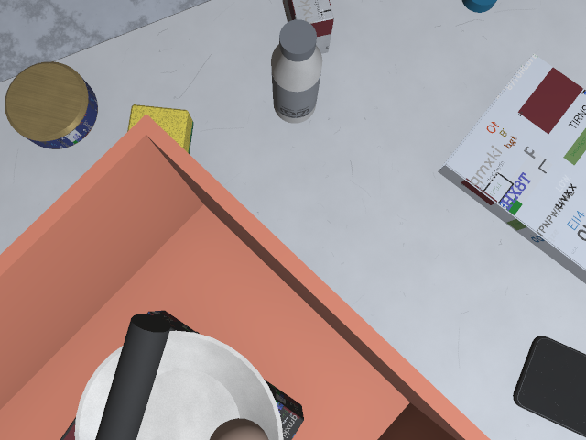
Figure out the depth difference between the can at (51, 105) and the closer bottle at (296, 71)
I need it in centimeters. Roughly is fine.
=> Around 7 centimetres.
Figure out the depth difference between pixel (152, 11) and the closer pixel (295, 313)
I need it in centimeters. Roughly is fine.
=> Around 80 centimetres.
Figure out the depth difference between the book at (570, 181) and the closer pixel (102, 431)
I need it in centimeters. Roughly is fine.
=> Around 19 centimetres.
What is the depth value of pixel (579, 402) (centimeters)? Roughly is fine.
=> Around 48 centimetres.
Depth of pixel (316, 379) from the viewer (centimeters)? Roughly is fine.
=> Around 48 centimetres.
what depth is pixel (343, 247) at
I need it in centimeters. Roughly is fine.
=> Around 51 centimetres.
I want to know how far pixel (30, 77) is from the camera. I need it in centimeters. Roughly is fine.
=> Around 50 centimetres.
